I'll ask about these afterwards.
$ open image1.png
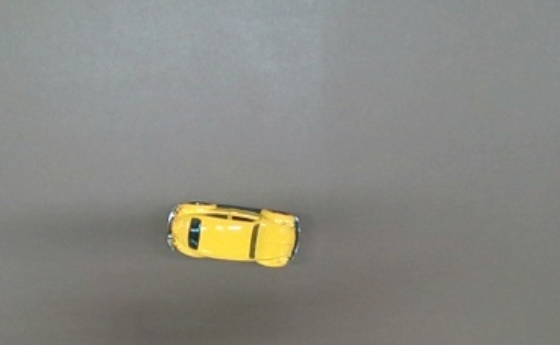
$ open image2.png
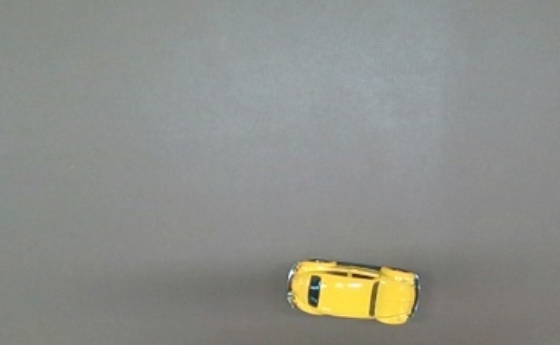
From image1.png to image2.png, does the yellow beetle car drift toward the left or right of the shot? right
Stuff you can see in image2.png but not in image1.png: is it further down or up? up
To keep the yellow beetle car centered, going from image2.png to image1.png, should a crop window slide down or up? up
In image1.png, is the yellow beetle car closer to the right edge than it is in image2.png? no
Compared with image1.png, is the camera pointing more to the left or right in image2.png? left
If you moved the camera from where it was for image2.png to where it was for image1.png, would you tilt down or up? down
